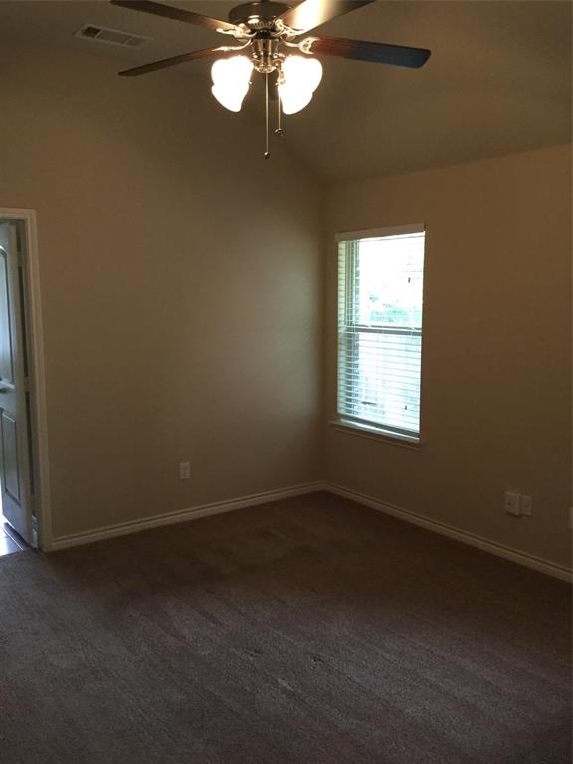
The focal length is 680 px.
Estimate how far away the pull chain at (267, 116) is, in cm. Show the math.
Edges: (267, 73), (266, 159)
Physical size ≈ 33.6 cm
Size in the image = √((267 - 266)² + (159 - 73)²) = 86 px
Distance = focal length · physical size / size in the image = 680 · 33.6 / 86 = 265.7 cm
